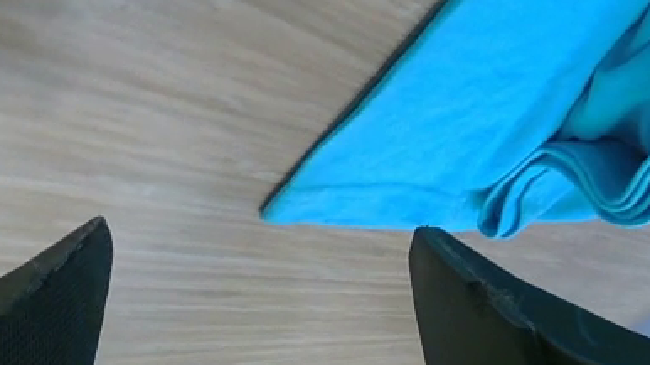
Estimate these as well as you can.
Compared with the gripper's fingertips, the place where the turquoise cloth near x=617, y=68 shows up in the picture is higher.
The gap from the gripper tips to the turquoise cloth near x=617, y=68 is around 17 cm.
